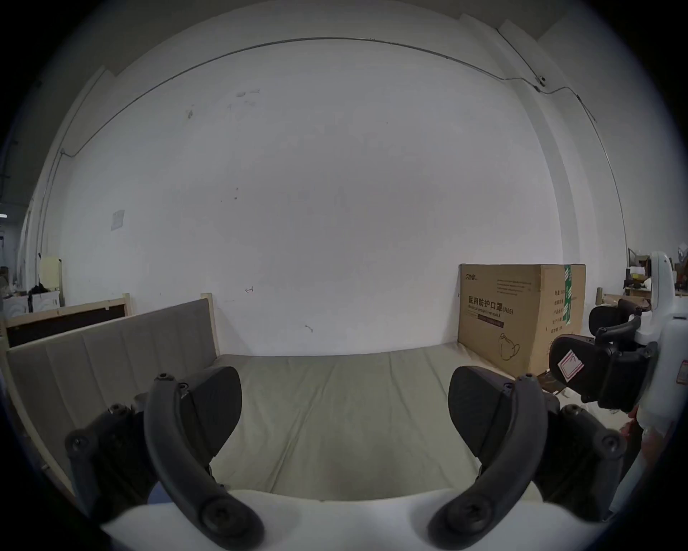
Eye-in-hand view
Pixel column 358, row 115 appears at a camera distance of 1.065 metres.
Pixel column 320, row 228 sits 1.084 metres from the camera.
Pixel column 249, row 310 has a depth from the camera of 1.076 metres.
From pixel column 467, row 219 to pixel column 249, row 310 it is 1.455 metres.
